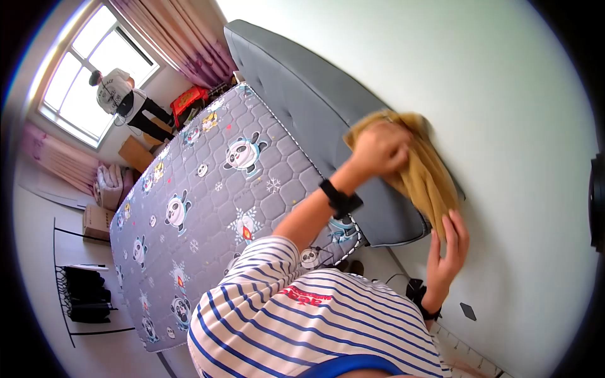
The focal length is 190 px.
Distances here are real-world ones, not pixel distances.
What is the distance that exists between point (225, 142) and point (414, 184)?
1194 mm

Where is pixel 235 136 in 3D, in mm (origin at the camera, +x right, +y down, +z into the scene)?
(-477, -431, 1146)

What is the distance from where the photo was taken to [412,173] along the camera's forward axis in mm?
303

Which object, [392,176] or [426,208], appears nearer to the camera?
[426,208]

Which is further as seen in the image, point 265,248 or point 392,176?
point 392,176

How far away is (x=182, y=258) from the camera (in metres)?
1.036

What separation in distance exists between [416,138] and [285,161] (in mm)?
776

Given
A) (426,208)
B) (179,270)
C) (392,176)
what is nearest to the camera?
(426,208)

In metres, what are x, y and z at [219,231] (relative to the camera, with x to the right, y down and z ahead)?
(-0.504, 0.163, 1.013)

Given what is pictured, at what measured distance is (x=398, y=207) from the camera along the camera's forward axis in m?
0.385

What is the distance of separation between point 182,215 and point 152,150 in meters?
2.060

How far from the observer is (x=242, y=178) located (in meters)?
1.062

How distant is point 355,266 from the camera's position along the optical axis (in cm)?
128.3

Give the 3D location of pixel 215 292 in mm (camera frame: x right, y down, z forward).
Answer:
(-104, 100, 182)

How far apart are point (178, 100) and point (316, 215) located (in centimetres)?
248.0

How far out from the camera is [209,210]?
1.049 meters

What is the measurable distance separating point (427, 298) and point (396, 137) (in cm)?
31.0

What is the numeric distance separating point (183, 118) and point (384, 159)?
233.0cm

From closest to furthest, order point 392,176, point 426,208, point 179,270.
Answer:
1. point 426,208
2. point 392,176
3. point 179,270

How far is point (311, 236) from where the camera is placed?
375 mm

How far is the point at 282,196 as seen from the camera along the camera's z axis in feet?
3.230

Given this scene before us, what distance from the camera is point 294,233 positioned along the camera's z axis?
1.204 feet
